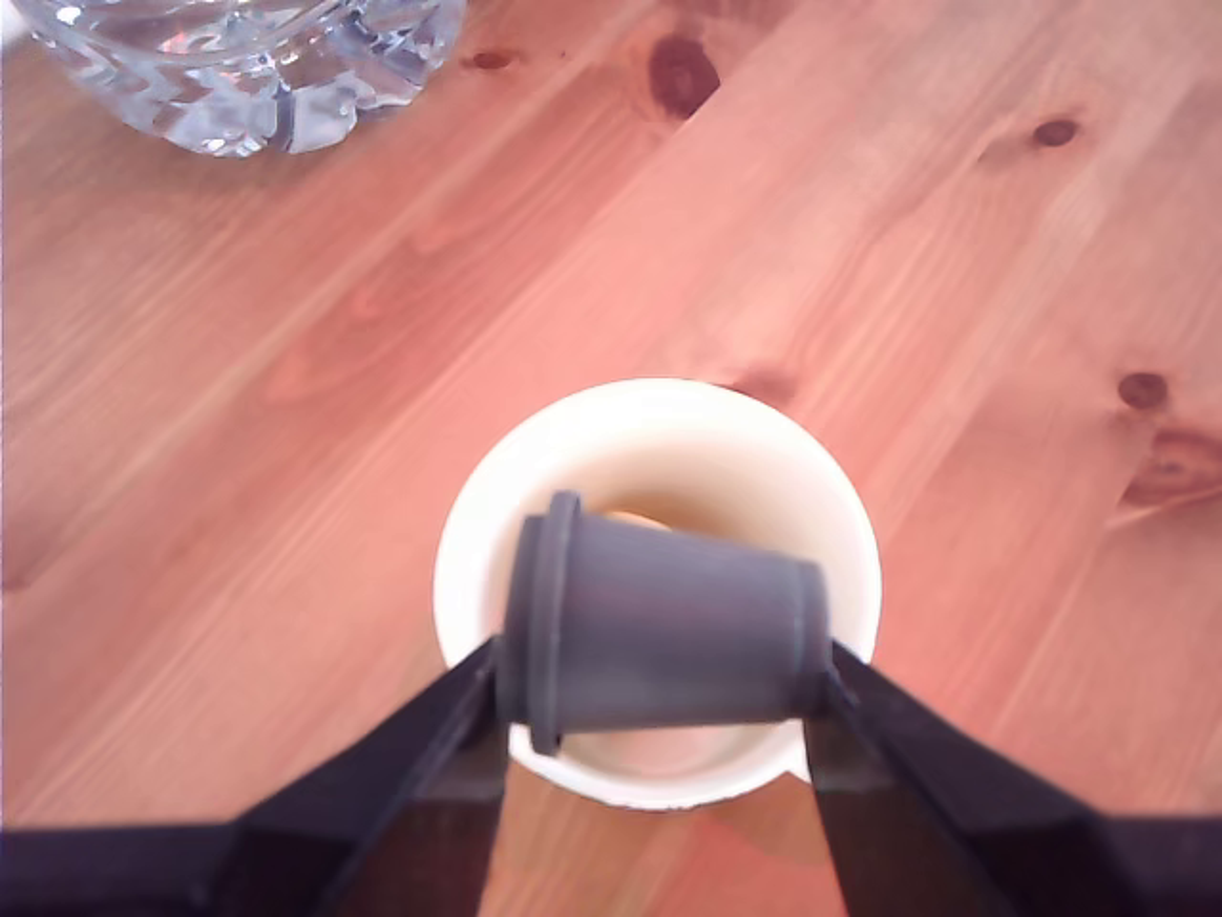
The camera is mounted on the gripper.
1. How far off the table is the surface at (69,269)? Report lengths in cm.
0.0 centimetres
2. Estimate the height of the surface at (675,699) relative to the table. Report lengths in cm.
11.3 centimetres
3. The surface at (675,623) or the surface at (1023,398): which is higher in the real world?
the surface at (675,623)
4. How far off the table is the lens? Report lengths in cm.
23.2 centimetres
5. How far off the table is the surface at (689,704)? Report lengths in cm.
11.2 centimetres
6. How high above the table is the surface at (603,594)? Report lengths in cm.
12.0 centimetres
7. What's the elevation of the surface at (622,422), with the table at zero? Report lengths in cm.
7.3 centimetres
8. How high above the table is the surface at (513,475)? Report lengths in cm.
7.6 centimetres
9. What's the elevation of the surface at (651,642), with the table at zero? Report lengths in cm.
11.8 centimetres
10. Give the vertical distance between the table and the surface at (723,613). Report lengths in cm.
11.8 centimetres
